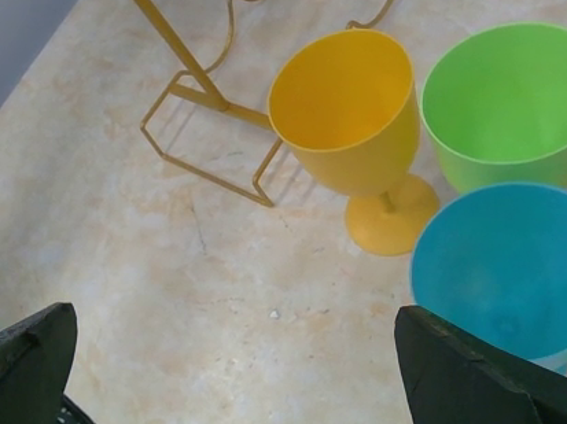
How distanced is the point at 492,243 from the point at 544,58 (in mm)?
103

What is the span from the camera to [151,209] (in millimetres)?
536

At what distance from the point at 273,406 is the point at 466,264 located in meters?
0.203

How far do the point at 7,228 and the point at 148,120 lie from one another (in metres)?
0.209

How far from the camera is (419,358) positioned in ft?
0.435

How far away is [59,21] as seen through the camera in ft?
2.596

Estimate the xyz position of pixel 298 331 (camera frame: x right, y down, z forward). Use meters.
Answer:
(0.012, 0.096, 0.427)

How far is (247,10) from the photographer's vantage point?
611 mm

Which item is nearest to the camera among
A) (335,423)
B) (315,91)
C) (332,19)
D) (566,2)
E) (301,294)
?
(315,91)

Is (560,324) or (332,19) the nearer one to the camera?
(560,324)

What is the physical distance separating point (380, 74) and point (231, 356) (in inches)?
9.78

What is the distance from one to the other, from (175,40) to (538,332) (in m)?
0.324

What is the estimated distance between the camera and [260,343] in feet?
1.422

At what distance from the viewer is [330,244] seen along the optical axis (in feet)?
1.477

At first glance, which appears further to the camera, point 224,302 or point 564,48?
point 224,302

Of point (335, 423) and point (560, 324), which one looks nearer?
point (560, 324)

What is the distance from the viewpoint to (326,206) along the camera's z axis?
0.467m

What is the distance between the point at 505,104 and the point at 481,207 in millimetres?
100

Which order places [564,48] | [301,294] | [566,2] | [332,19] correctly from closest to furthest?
[564,48] < [301,294] < [566,2] < [332,19]

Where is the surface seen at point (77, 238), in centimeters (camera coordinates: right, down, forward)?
(-21.8, 2.8, 55.6)

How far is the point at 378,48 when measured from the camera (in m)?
0.320

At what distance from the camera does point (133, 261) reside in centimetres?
51.5

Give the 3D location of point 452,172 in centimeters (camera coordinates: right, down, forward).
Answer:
(8.8, -2.0, 28.9)
